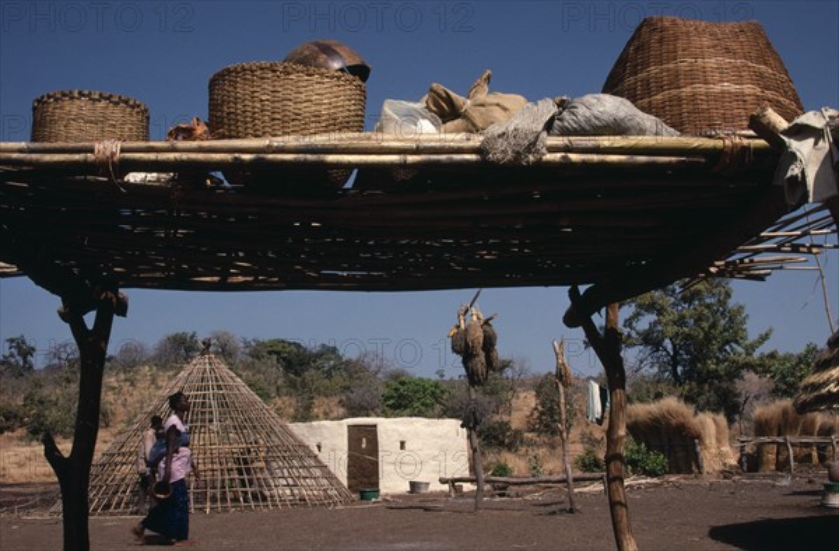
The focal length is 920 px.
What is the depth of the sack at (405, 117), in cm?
343.4
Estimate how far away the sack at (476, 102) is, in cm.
347.1
